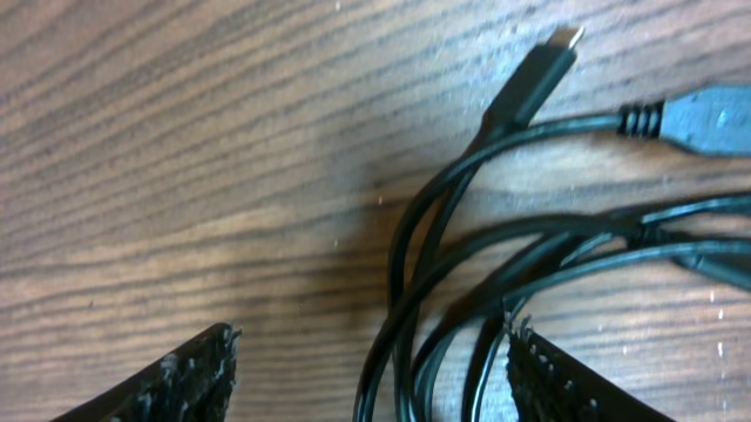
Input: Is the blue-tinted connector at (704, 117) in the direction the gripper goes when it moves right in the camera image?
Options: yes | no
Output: yes
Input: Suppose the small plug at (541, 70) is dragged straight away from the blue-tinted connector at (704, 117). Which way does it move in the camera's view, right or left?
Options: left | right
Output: left
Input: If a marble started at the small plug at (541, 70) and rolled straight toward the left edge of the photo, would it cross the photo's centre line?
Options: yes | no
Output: yes
